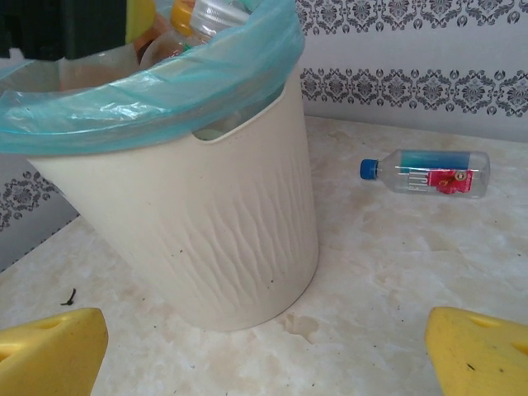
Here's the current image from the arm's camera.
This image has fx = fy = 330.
Operator: Sweeping left in the camera image, does the gripper travel away from or toward the bottle seen at 459,173?
Robot: Away from.
Operator: If each half of the frame held a separate inventory, which half's inventory, left or right, would be missing the bottle seen at 459,173?
Robot: Left.
